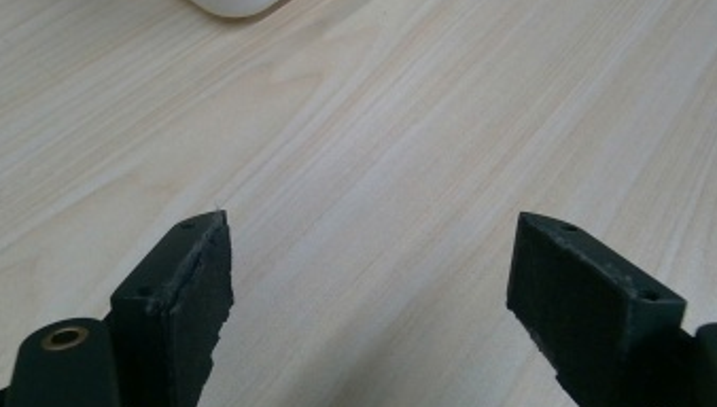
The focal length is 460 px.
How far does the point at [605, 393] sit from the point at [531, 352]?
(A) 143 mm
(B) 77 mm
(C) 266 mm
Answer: (B)
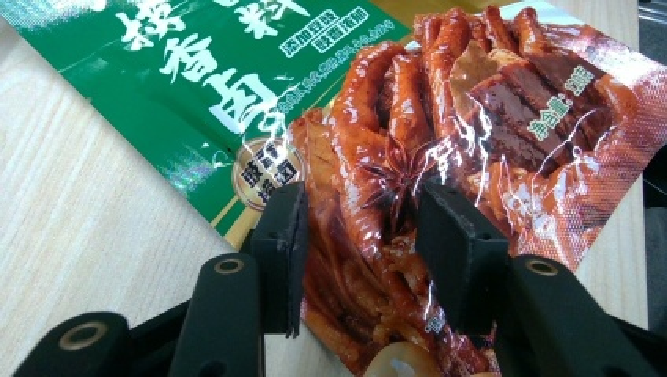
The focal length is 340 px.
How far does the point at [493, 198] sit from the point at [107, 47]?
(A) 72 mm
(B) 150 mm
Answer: (B)
